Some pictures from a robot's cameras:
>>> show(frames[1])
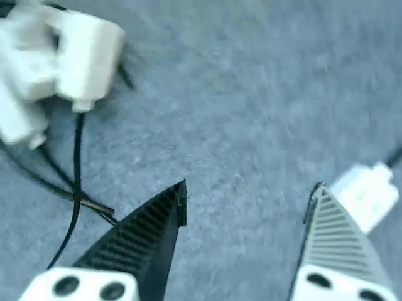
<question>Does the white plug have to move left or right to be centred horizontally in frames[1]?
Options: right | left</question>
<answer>right</answer>
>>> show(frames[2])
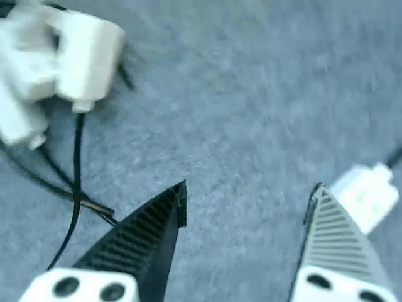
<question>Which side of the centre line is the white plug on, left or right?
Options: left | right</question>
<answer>left</answer>
